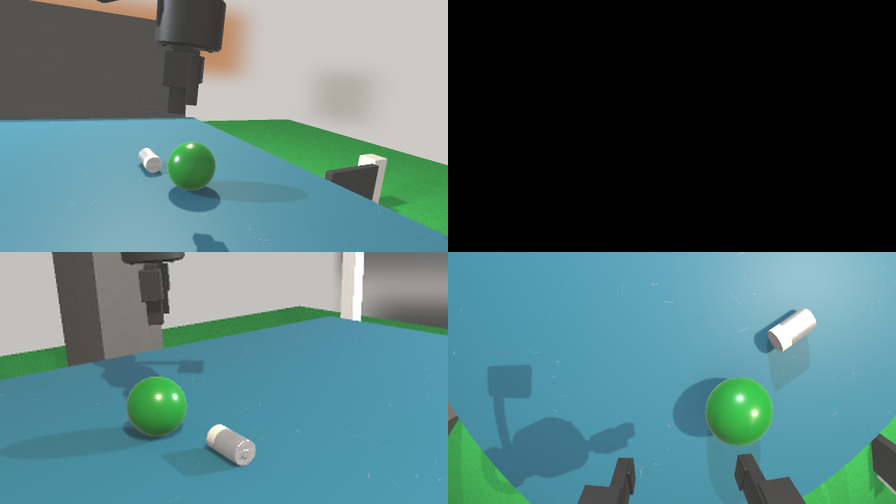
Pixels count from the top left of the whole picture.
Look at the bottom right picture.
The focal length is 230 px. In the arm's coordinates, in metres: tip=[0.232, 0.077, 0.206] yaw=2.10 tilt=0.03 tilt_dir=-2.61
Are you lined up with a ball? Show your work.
Ball: at (739, 411)
Spot straight below the gripper: (677, 397)
Offset right in the picture ≈ 0.048 m
Offset up in the picture ≈ 0.009 m, ignoring height (the point only appears below the landing spot because of the viewpoint)
Picture right, in the arm's axes = (cos(yaw), sin(yaw)) = (cos(2.10), sin(2.10)) = (-0.505, 0.863)
Picture up, in the arm's axes = (-sin(yaw), cos(yaw)) = (-0.863, -0.505)
Move = offset right * picture right + offset up * picture up = 0.048 * (-0.505, 0.863) + 0.009 * (-0.863, -0.505) = (-0.032, 0.037) m
Target = tip + move = (0.232, 0.077) + (-0.032, 0.037) = (0.200, 0.114) m
Length of the move = sqrt((-0.032)^2 + 0.037^2) = 0.049 m
Lined up (within 0.02 m)? 0.049 >= 0.02, so no
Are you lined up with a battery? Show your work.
Battery: at (791, 329)
Spot straight below the gripper: (677, 397)
Offset right in the picture ≈ 0.113 m
Offset up in the picture ≈ 0.076 m
Picture right, in the arm's axes = (cos(yaw), sin(yaw)) = (cos(2.10), sin(2.10)) = (-0.505, 0.863)
Picture up, in the arm's axes = (-sin(yaw), cos(yaw)) = (-0.863, -0.505)
Move = offset right * picture right + offset up * picture up = 0.113 * (-0.505, 0.863) + 0.076 * (-0.863, -0.505) = (-0.123, 0.059) m
Target = tip + move = (0.232, 0.077) + (-0.123, 0.059) = (0.109, 0.136) m
Length of the move = sqrt((-0.123)^2 + 0.059^2) = 0.136 m
Lined up (within 0.02 m)? 0.136 >= 0.02, so no
